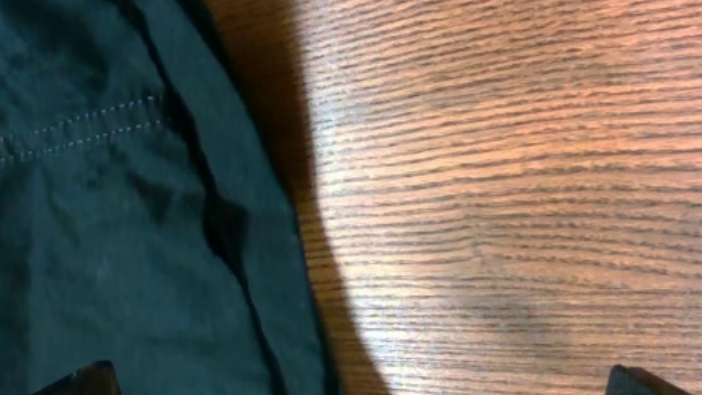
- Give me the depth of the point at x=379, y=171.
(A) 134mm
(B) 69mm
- A
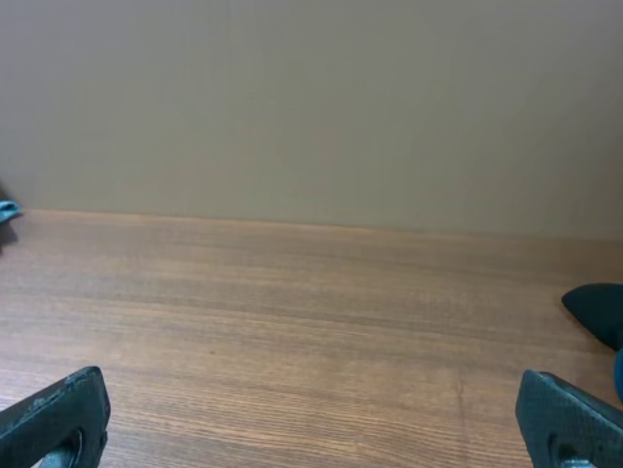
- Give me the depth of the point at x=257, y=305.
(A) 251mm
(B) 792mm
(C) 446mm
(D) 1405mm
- C
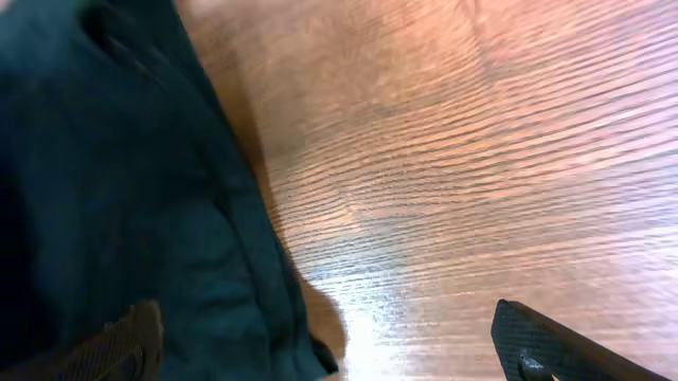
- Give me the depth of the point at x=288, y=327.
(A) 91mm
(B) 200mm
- B
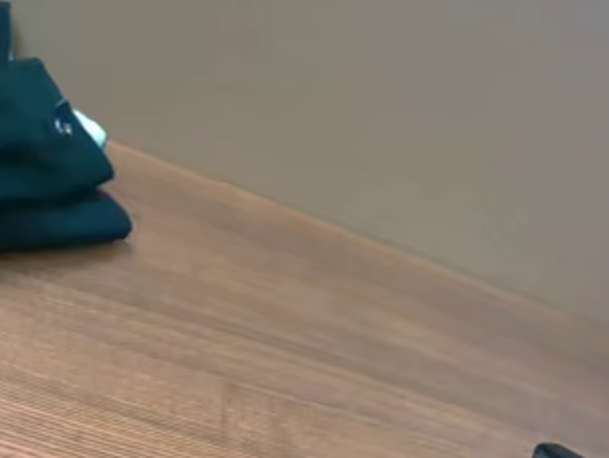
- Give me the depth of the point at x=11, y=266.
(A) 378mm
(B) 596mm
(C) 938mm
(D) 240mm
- A
